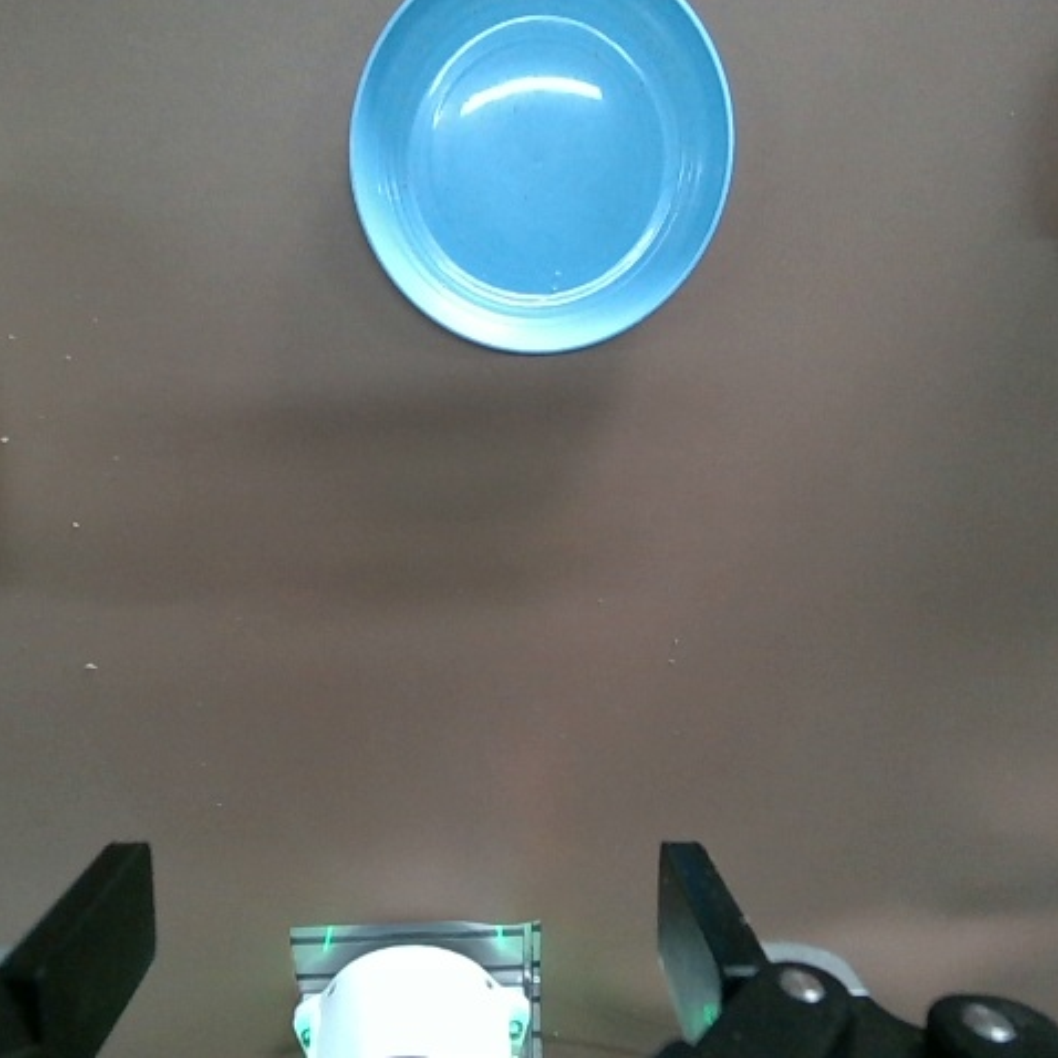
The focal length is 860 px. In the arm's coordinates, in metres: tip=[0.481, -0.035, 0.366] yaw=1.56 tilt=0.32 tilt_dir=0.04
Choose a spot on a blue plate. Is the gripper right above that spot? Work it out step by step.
Blue plate: at (547, 138)
Where the gripper would land: (434, 392)
Gap right in the image ≈ 0.065 m
Gap up in the image ≈ 0.137 m
Image right, in the arm's axes = (cos(yaw), sin(yaw)) = (cos(1.56), sin(1.56)) = (0.011, 1.000)
Image up, in the arm's axes = (-sin(yaw), cos(yaw)) = (-1.000, 0.011)
Move = gap right × image right + gap up × image up = 0.065 × (0.011, 1.000) + 0.137 × (-1.000, 0.011) = (-0.136, 0.067) m
New position = tip + move = (0.481, -0.035) + (-0.136, 0.067) = (0.345, 0.032) m
Distance to move = √((-0.136)² + 0.067²) = 0.152 m
Lined up (within 0.02 m)? 0.152 ≥ 0.02, so no
